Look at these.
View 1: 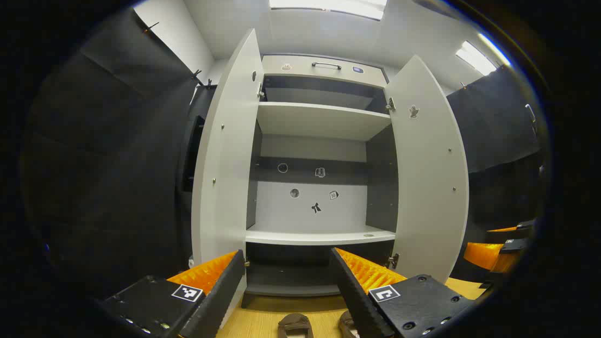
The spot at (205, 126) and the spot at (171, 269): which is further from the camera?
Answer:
spot at (171, 269)
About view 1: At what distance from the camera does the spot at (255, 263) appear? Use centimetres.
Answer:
58.1
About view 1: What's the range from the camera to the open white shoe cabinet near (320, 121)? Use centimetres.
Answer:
63.8
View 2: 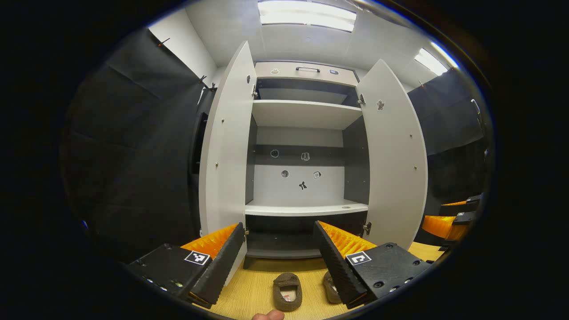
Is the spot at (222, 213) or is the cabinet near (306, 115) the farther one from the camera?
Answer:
cabinet near (306, 115)
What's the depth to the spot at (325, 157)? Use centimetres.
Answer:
77.1
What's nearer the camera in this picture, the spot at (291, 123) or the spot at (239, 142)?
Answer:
spot at (239, 142)
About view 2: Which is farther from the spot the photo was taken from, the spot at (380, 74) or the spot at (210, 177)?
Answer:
spot at (380, 74)
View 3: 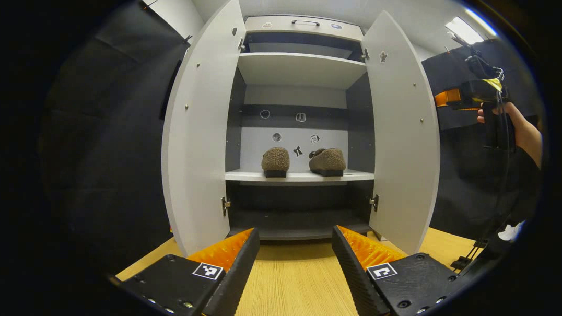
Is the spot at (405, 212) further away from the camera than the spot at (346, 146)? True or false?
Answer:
false
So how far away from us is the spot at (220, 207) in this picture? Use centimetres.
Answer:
41.6
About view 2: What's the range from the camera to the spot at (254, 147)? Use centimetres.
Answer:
73.2
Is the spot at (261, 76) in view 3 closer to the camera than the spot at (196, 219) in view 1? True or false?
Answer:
false
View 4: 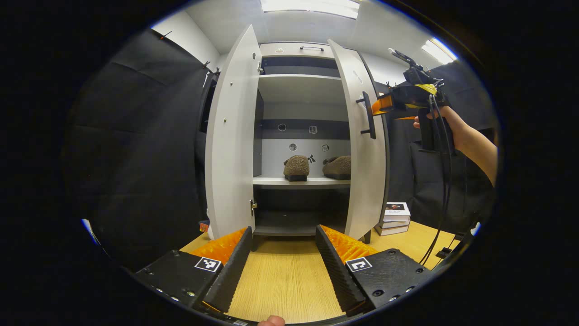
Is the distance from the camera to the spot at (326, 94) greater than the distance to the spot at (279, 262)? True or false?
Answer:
true
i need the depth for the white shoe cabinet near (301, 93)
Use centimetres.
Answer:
61.1
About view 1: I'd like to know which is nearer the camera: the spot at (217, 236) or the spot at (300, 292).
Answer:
spot at (217, 236)
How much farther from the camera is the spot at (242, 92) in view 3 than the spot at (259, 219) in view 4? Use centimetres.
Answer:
11.6
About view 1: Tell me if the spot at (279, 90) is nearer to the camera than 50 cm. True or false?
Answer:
false
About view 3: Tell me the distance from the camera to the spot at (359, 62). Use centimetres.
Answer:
47.2
